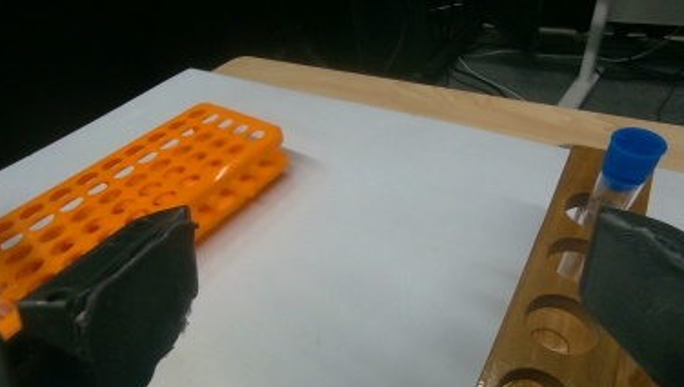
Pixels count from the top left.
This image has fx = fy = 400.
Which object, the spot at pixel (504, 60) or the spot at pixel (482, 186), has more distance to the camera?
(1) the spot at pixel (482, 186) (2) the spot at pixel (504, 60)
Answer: (2)
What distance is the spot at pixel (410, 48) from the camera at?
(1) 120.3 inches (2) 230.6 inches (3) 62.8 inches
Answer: (3)
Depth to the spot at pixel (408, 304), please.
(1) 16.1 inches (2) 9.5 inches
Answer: (2)
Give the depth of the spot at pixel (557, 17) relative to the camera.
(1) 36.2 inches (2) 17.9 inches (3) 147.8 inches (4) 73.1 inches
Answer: (4)
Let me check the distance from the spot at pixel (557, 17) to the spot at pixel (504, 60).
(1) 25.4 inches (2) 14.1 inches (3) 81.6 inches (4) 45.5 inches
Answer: (2)
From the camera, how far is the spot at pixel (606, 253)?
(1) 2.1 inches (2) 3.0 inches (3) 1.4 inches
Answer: (2)
